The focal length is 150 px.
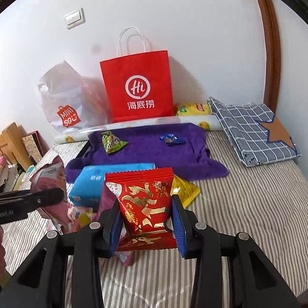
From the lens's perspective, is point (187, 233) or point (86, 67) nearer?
point (187, 233)

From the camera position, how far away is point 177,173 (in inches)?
11.52

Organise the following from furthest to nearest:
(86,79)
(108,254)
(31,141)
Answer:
1. (31,141)
2. (86,79)
3. (108,254)

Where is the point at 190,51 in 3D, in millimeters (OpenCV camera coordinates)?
(142, -388, 442)

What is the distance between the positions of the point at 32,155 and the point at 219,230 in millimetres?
1062

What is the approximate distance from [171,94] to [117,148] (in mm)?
247

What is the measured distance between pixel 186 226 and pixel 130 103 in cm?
47.8

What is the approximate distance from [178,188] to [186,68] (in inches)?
18.43

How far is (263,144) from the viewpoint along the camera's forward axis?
33.4 centimetres

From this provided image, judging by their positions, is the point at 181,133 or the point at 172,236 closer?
the point at 172,236

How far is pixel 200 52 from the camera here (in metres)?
0.439

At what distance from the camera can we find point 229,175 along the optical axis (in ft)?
0.970

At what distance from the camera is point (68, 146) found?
0.493 meters

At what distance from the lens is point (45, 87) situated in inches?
14.12

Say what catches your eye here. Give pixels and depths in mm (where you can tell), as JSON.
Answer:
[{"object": "blue tissue pack", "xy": [97, 179], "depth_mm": 244}, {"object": "red paper bag", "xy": [138, 85], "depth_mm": 444}, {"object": "striped quilt", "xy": [251, 201], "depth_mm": 233}, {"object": "yellow packet", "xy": [184, 190], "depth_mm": 245}, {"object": "wooden bedside shelf", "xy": [13, 142]}, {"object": "white plastic bag", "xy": [64, 100], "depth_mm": 422}]

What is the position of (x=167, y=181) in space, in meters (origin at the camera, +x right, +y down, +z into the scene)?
(0.010, 0.020, 0.105)

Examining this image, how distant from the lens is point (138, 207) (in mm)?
94

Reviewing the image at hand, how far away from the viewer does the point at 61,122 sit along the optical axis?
49.3 centimetres
